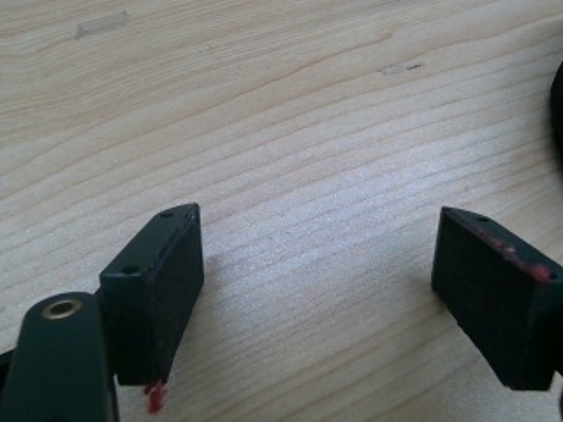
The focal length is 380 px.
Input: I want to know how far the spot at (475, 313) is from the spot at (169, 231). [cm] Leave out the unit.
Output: 7.6
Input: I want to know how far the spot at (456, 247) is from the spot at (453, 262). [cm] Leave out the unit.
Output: 0.6
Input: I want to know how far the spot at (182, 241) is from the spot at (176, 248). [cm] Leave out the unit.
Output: 0.4
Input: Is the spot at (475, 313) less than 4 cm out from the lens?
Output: no
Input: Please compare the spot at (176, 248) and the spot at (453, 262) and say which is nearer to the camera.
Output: spot at (176, 248)
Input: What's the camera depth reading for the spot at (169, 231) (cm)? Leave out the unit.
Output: 8.1
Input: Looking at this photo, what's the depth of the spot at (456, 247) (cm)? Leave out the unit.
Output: 10.6
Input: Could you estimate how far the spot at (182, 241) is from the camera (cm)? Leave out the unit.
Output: 8.2
